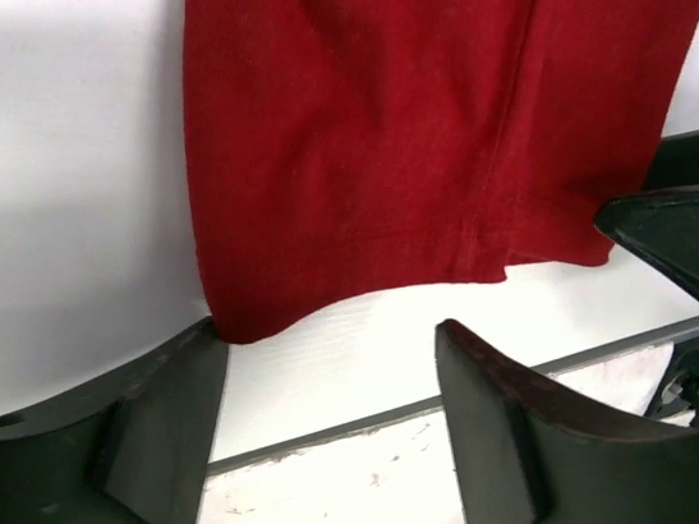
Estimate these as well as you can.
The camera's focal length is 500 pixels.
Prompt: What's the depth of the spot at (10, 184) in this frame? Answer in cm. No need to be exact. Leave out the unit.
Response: 11

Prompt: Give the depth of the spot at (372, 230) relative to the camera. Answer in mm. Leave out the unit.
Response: 166

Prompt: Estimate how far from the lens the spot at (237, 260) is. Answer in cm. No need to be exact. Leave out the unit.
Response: 14

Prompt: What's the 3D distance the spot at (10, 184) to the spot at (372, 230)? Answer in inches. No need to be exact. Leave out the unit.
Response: 4

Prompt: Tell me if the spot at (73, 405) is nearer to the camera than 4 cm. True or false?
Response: false

